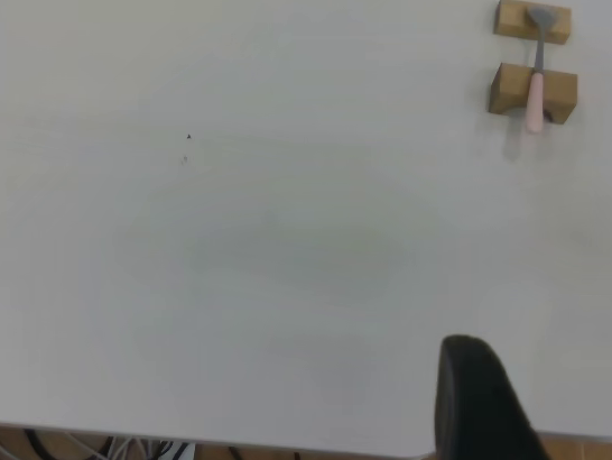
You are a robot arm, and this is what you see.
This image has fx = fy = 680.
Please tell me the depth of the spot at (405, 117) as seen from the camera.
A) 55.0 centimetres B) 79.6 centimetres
A
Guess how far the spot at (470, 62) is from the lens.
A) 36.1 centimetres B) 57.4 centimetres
B
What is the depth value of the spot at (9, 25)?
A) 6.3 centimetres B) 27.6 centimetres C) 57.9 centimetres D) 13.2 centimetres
C
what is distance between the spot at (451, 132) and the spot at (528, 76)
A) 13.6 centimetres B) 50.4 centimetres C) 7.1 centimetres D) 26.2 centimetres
C
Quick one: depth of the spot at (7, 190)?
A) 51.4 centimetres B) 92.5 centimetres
A
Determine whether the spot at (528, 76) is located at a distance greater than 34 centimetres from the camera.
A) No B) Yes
B
